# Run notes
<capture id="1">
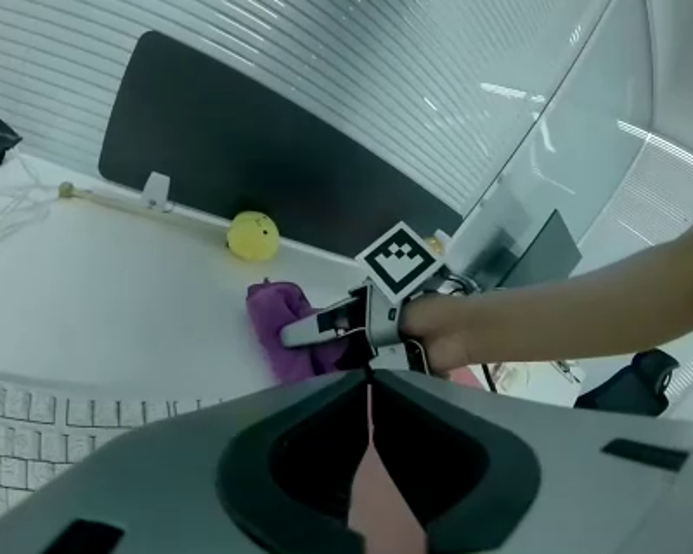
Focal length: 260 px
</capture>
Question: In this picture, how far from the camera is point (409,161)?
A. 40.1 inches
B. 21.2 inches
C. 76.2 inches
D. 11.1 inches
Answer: B. 21.2 inches

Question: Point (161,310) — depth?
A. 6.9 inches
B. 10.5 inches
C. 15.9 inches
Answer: B. 10.5 inches

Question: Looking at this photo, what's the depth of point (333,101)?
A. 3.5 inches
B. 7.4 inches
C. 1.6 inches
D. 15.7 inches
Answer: D. 15.7 inches

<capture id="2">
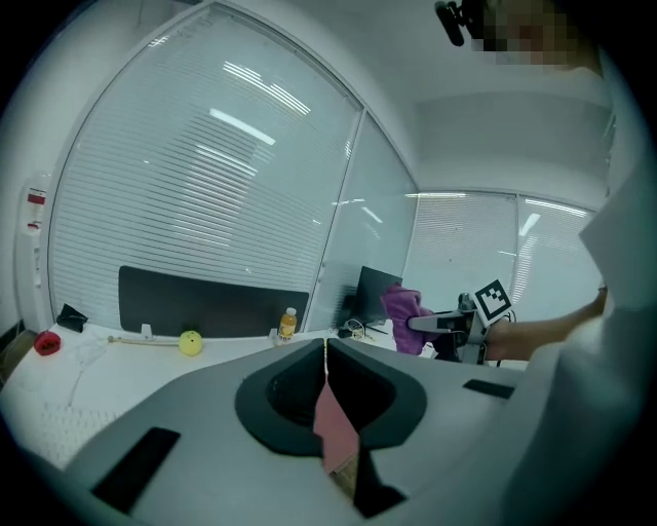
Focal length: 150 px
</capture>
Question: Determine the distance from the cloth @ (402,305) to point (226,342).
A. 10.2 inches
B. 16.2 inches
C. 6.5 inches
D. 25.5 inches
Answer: D. 25.5 inches

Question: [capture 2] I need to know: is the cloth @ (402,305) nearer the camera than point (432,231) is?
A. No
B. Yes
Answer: B. Yes

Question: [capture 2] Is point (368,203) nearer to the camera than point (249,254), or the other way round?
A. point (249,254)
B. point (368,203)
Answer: A. point (249,254)

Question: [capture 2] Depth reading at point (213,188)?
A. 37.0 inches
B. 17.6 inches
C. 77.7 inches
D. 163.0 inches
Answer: B. 17.6 inches

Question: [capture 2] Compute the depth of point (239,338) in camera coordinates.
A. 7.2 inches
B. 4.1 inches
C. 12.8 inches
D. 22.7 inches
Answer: D. 22.7 inches

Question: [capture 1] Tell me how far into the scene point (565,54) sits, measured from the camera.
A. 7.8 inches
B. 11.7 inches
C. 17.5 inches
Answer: C. 17.5 inches

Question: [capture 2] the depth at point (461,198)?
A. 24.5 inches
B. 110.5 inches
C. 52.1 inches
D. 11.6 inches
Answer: C. 52.1 inches

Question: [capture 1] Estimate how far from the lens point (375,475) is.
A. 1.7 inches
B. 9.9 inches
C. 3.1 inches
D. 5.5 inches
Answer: B. 9.9 inches

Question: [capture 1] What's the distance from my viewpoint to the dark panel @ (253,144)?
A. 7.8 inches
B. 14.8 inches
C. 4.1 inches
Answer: B. 14.8 inches

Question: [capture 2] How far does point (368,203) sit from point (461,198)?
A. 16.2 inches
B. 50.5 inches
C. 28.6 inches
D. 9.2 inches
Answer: B. 50.5 inches

